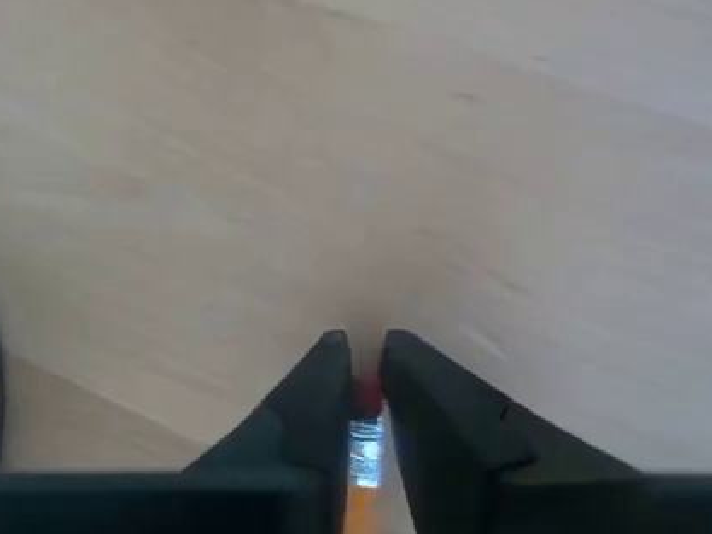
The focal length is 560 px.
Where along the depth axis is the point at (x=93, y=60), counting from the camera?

113 millimeters

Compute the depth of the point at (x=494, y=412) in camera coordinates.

74 millimeters

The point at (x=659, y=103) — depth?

105 millimeters

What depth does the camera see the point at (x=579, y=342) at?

103 millimeters

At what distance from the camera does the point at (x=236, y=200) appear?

109 millimeters

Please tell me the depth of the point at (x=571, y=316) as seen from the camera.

104 millimeters

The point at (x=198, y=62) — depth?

112 millimeters

